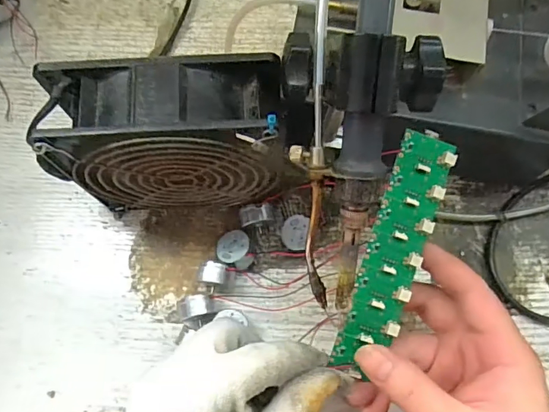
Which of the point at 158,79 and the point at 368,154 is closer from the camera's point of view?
the point at 368,154

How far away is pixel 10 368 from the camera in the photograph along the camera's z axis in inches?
11.22

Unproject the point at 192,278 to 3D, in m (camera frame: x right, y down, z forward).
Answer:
(-0.056, 0.049, 0.305)

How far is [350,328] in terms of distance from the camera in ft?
0.806

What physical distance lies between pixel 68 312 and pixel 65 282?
0.80 inches

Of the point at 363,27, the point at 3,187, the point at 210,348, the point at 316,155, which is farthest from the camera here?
the point at 3,187

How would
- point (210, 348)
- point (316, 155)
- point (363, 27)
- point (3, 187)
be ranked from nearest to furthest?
point (363, 27) < point (316, 155) < point (210, 348) < point (3, 187)

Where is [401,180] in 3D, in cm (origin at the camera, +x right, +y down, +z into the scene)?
(7.1, -1.4, 25.0)

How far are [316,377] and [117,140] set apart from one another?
0.503 feet

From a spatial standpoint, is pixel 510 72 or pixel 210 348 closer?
pixel 210 348

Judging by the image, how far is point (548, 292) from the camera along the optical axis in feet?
1.000

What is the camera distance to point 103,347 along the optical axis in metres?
0.292

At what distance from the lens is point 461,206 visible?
322mm

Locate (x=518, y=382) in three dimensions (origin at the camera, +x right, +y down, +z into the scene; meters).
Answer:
(0.116, 0.084, 0.213)

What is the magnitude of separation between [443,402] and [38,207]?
283 millimetres

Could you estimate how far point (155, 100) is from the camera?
0.692ft

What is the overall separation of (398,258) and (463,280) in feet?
0.114

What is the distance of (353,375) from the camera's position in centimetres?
24.1

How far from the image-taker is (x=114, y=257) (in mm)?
308

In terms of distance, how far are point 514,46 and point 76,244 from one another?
314 millimetres

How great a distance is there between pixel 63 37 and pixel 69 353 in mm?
243

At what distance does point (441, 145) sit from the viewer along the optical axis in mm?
253

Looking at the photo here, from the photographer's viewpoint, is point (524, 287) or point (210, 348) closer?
point (210, 348)
